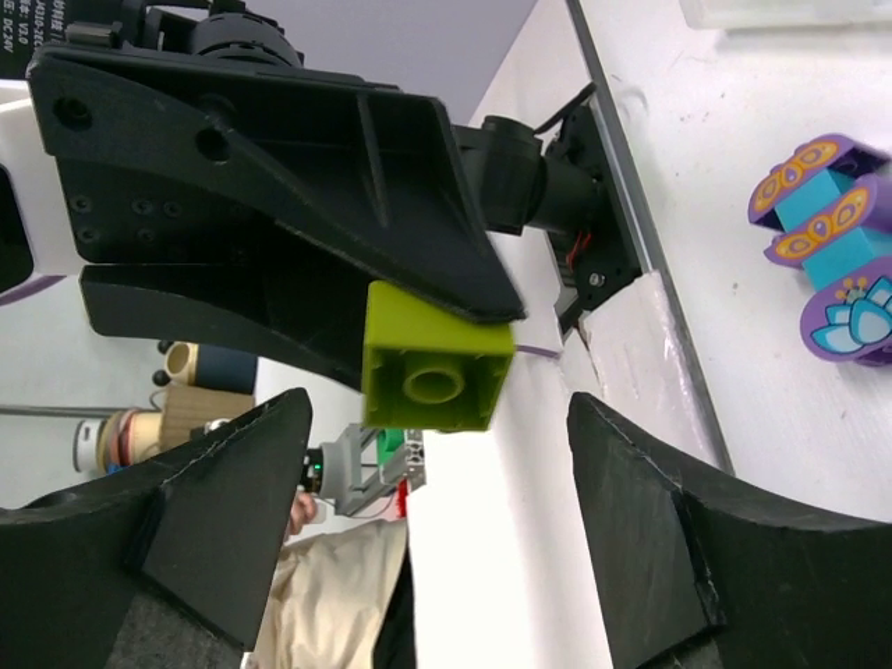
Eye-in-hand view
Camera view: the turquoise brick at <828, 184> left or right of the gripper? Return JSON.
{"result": "right"}
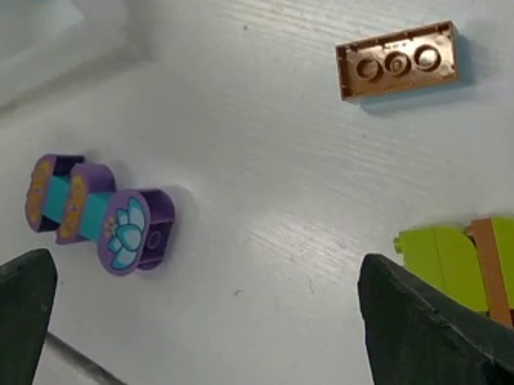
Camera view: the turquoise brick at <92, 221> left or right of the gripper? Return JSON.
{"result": "left"}
